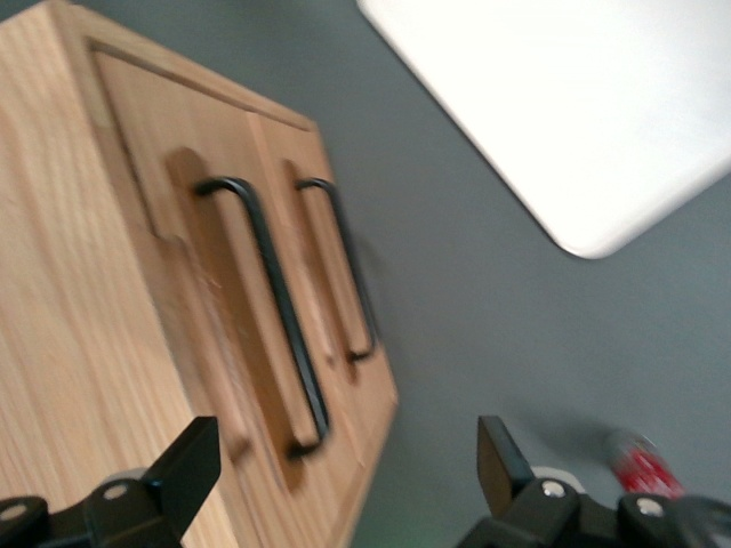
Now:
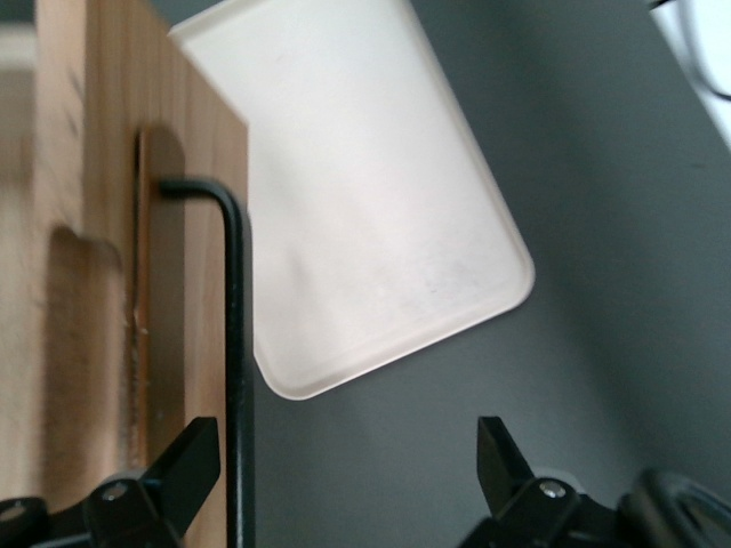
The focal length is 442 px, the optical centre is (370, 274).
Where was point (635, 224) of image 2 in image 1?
out of view
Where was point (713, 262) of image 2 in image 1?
out of view
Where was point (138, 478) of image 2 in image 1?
on the gripper
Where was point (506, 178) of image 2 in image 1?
out of view
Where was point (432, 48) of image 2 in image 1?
out of view
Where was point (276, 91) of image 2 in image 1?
out of view
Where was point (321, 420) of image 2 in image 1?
[615, 267]
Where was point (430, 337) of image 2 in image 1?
[714, 163]
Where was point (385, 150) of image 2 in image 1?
out of view
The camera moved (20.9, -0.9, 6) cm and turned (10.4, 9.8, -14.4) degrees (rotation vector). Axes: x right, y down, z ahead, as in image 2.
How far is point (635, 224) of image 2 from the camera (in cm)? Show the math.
Match in image 1: out of view, so can't triangulate
Depth ≈ 41.4 cm
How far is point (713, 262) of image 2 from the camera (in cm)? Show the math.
Match in image 1: out of view, so can't triangulate
Depth ≈ 40.8 cm
